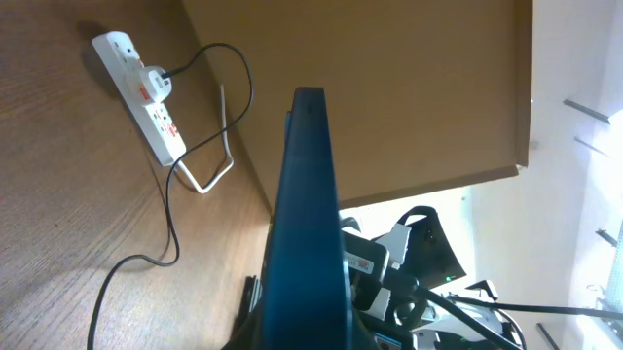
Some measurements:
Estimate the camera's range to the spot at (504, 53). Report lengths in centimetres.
Roughly 79.2 centimetres.

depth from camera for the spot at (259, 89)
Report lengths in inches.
It's 33.8 inches away.

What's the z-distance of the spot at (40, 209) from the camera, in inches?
Depth: 11.9 inches.

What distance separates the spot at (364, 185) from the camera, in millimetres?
The depth is 1002 millimetres.

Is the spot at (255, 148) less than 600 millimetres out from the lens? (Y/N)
N

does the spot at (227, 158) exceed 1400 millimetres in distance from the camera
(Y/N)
N

